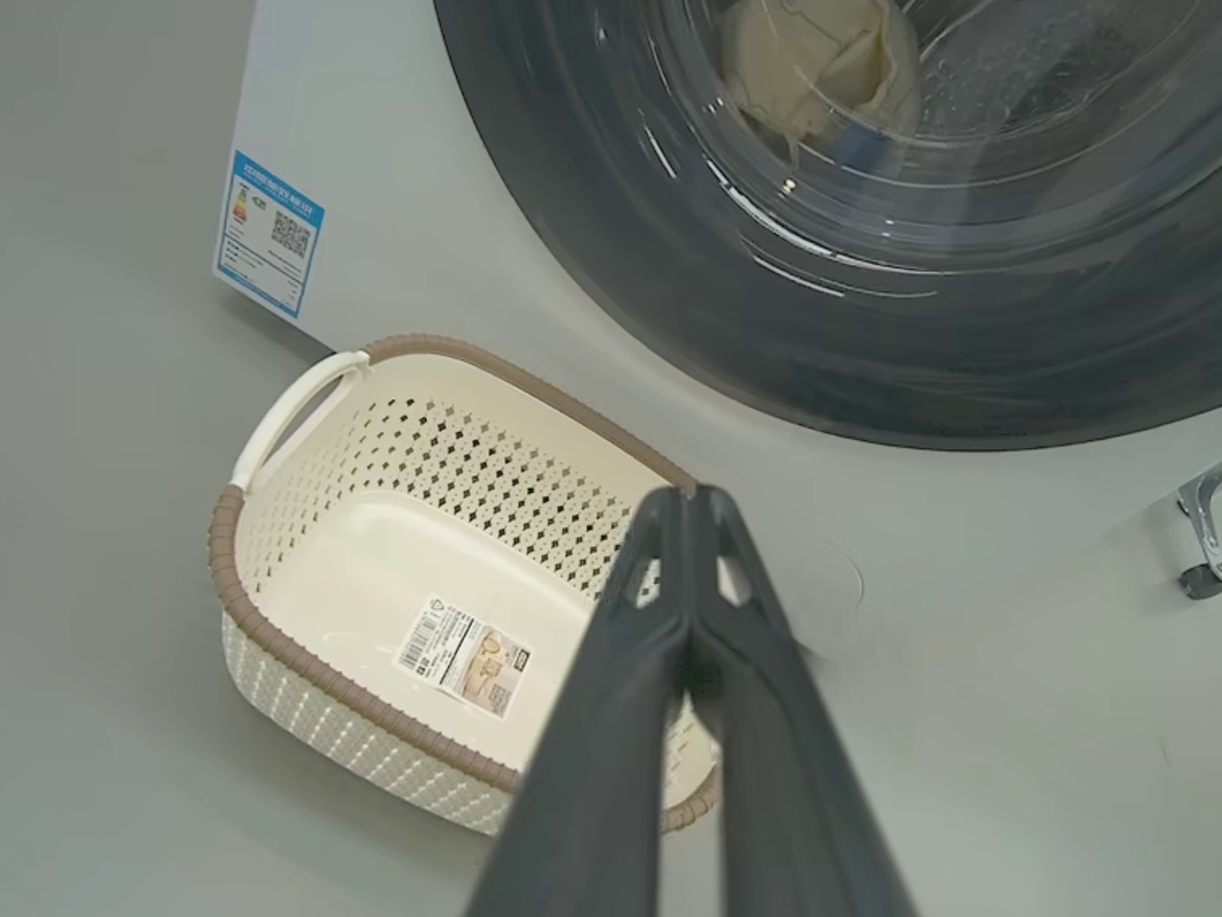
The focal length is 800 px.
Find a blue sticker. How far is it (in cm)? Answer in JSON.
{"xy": [272, 215], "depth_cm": 52.0}
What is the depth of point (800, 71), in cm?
43.7
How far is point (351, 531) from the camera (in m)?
0.529
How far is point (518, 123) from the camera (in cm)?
39.8
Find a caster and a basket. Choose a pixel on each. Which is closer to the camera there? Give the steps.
Caster: pixel (1206, 584), depth ≈ 110.7 cm
Basket: pixel (416, 528), depth ≈ 55.6 cm
Comparison: 55.6 < 110.7
Closer: basket
